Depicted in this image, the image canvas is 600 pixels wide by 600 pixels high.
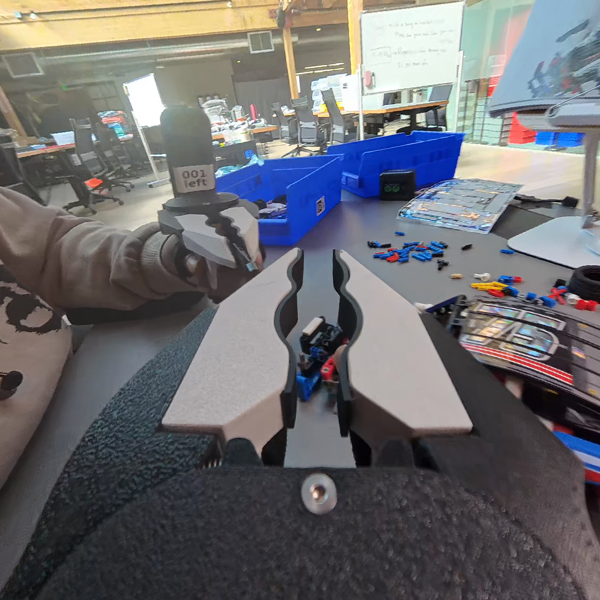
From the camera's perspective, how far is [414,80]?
2.618m

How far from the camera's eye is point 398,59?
8.286ft

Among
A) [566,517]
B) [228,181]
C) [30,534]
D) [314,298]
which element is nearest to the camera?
[566,517]

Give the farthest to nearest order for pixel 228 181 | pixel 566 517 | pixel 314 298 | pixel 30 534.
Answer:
pixel 228 181 → pixel 314 298 → pixel 30 534 → pixel 566 517

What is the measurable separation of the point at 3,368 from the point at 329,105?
3.874 metres

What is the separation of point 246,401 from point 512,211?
0.611m

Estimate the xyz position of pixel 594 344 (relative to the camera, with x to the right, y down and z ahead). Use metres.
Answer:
(0.175, 0.026, 0.171)

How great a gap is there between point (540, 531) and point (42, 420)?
1.187 ft

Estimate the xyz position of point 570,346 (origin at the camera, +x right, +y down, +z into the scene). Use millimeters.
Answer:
(158, 26, 169)

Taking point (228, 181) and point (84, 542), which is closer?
point (84, 542)

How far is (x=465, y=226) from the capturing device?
1.541ft

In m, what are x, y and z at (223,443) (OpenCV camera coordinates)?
(-0.015, 0.029, 0.066)

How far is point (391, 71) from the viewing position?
2.574m

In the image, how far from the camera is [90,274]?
1.285 ft

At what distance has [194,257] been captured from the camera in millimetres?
274

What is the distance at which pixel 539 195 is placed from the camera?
7.881 feet

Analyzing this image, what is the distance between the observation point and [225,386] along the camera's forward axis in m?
0.074

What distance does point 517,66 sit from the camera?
1.228ft

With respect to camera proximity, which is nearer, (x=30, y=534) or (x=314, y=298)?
(x=30, y=534)

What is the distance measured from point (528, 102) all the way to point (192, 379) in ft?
1.634

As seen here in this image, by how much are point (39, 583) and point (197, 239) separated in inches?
8.60

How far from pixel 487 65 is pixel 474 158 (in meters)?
1.616

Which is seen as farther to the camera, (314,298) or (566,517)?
(314,298)
